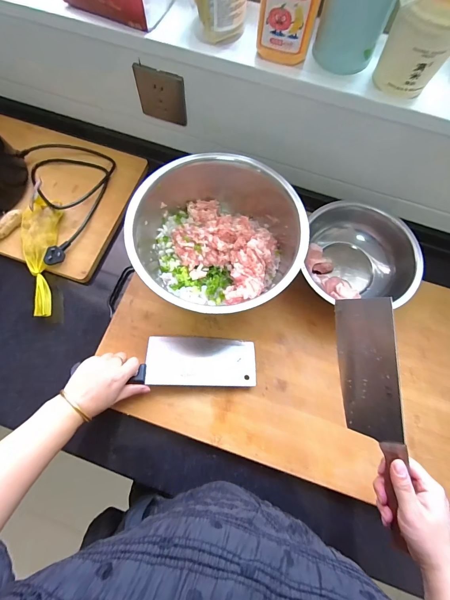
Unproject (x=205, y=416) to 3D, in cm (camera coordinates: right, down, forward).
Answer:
(-3.1, 18.5, 47.1)

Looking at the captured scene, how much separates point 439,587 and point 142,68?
766 millimetres

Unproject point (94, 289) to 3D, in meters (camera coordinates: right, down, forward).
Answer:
(-0.245, -0.020, 0.556)

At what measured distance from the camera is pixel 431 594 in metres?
0.299

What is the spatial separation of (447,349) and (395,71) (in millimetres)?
430

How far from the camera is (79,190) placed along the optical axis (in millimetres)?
598

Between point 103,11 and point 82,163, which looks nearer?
point 103,11

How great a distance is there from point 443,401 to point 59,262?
0.703 metres

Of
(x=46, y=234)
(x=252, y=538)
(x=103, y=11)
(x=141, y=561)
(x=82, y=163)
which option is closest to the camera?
(x=141, y=561)

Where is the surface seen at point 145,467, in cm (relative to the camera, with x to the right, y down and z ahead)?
(-12.4, 26.0, 46.0)

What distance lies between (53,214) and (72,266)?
10.6 centimetres

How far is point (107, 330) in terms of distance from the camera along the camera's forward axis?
1.678ft

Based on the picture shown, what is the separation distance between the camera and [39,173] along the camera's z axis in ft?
1.962

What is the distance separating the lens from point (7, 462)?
1.087ft

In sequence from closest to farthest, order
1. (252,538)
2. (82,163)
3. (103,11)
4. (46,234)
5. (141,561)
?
1. (141,561)
2. (252,538)
3. (103,11)
4. (46,234)
5. (82,163)

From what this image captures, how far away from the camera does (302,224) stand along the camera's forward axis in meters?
0.456

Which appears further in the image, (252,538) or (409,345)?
(409,345)

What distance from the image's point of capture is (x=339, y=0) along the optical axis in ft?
1.170

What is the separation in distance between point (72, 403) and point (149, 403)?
11.7 centimetres

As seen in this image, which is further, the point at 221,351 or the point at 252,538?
the point at 221,351

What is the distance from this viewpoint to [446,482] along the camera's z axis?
443 mm

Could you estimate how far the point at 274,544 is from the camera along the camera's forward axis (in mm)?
224

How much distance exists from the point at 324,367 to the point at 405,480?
0.196 meters
